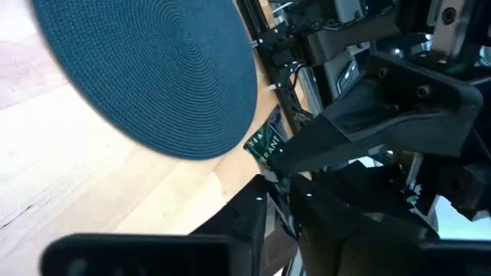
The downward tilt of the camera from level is 34 degrees.
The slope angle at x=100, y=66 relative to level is 1 degree.
